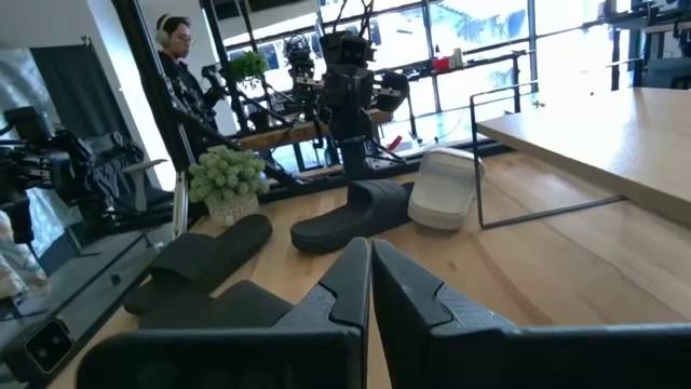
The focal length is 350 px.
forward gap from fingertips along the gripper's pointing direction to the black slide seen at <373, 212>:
385 mm
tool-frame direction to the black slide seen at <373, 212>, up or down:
down
